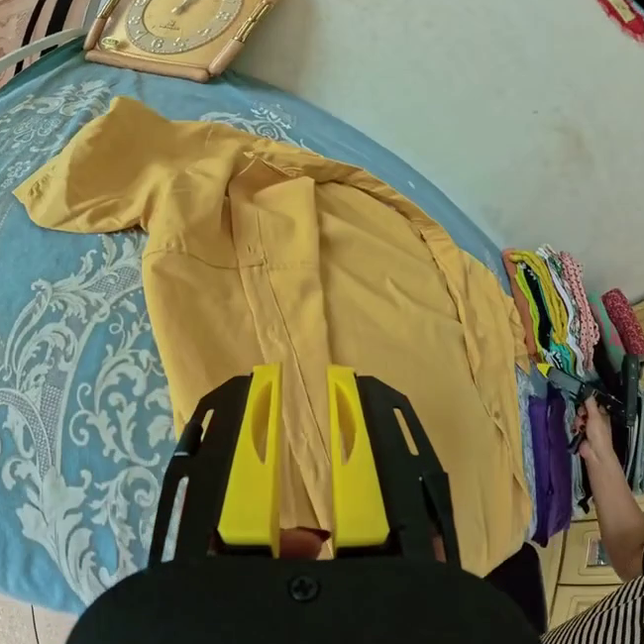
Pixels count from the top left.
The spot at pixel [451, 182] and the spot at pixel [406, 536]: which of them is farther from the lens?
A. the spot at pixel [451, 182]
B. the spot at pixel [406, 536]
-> A
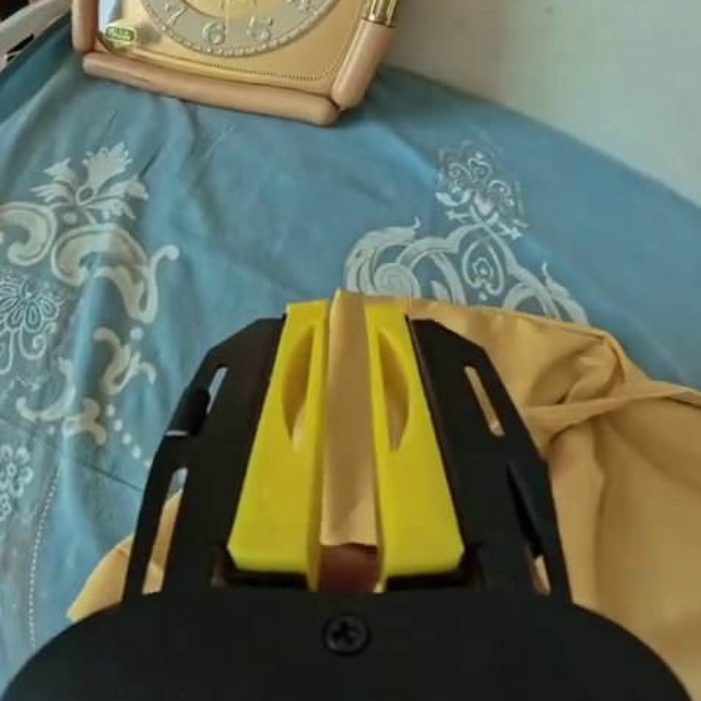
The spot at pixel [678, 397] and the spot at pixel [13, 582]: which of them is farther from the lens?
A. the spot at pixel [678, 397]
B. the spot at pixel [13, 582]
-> A
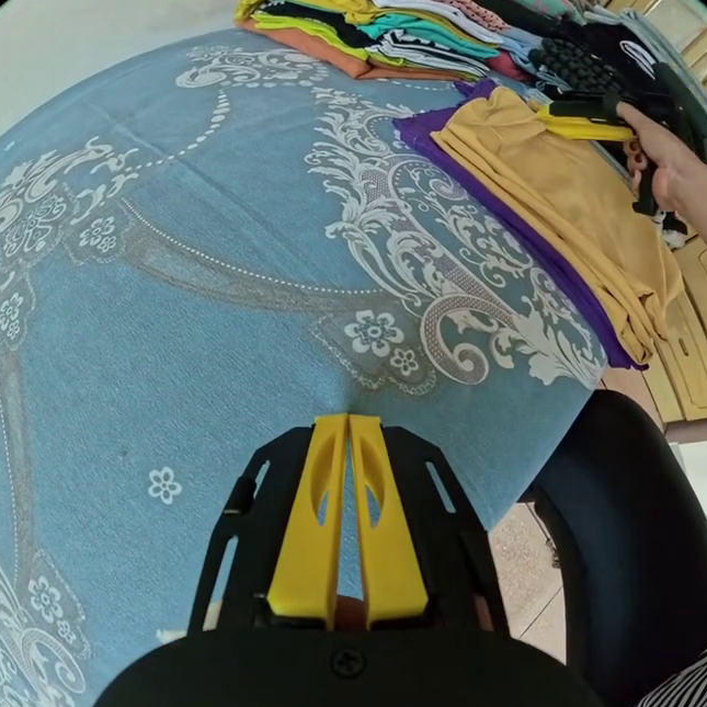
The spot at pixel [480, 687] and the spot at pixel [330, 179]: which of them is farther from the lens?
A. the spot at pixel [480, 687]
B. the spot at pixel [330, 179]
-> B
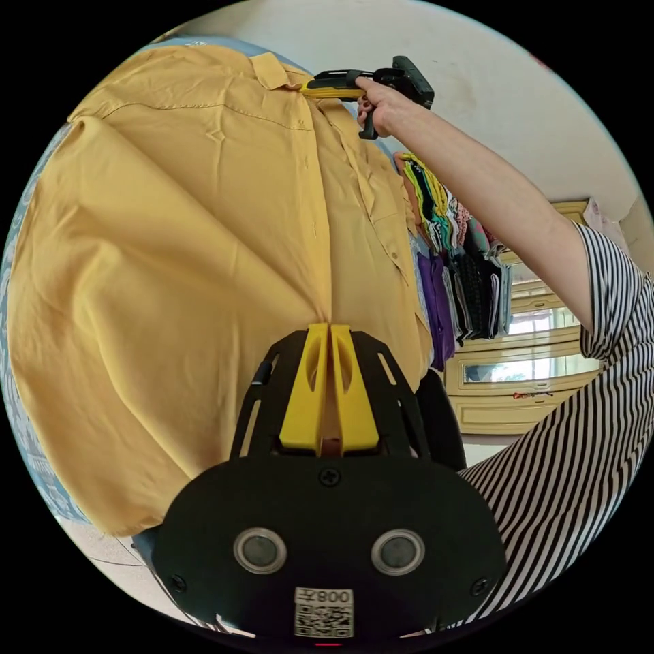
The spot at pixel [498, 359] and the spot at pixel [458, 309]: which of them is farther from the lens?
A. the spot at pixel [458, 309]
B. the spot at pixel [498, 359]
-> B
